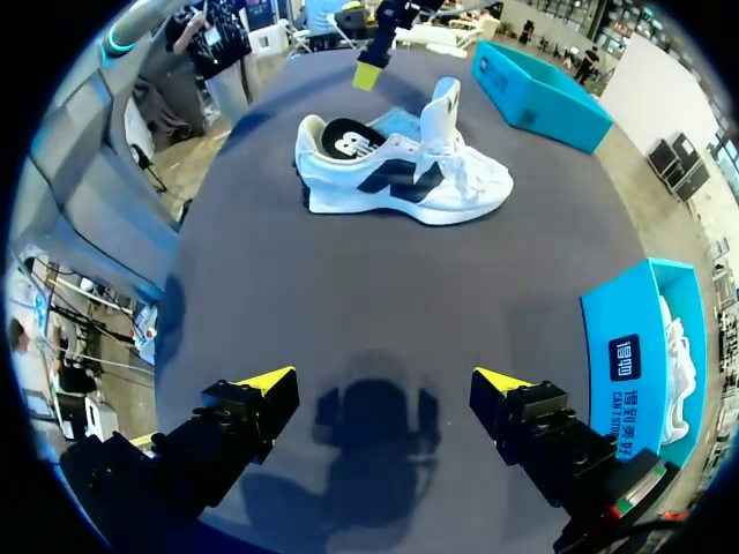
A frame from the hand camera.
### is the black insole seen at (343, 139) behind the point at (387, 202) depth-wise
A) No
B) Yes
A

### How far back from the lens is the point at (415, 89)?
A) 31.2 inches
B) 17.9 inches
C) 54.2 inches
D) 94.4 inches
B

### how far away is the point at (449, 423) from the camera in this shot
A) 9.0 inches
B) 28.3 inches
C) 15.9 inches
A

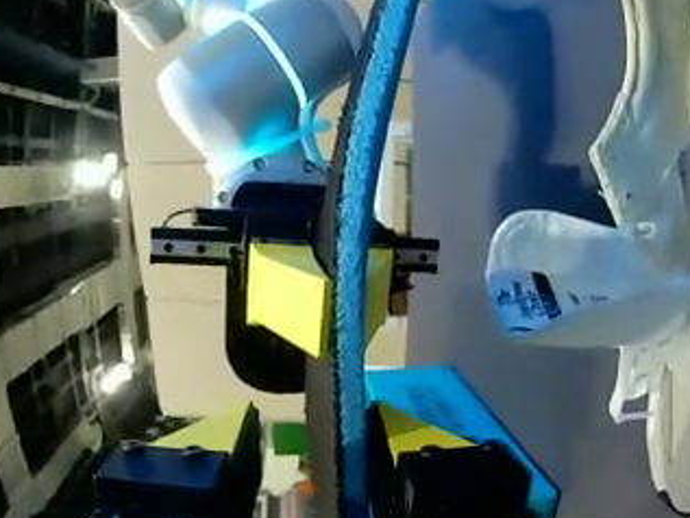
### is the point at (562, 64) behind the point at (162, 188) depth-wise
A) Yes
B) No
B

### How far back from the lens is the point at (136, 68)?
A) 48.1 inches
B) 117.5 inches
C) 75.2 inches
C

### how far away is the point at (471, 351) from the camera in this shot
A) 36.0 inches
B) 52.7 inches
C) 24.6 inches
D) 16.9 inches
C

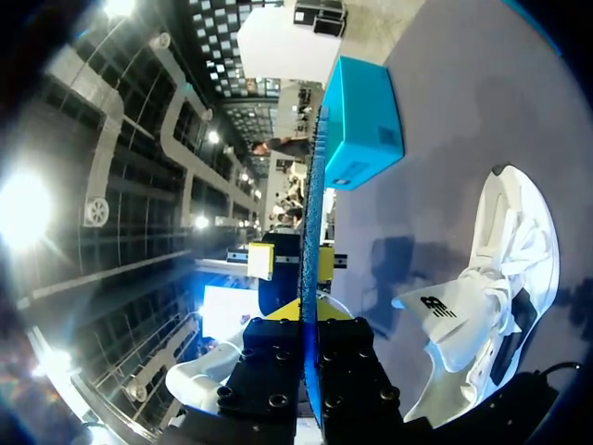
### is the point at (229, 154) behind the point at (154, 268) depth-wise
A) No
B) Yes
B

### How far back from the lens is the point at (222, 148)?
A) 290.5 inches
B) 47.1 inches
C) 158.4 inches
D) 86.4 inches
A

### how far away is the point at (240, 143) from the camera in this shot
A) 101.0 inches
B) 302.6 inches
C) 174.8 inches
B

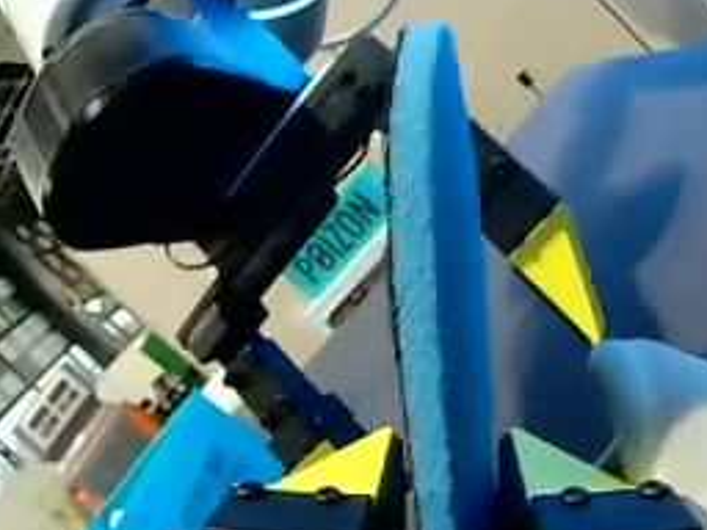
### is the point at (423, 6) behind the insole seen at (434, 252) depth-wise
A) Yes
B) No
A

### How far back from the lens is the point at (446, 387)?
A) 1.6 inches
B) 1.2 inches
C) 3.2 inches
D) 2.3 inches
C

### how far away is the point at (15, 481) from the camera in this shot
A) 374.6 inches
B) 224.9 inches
B

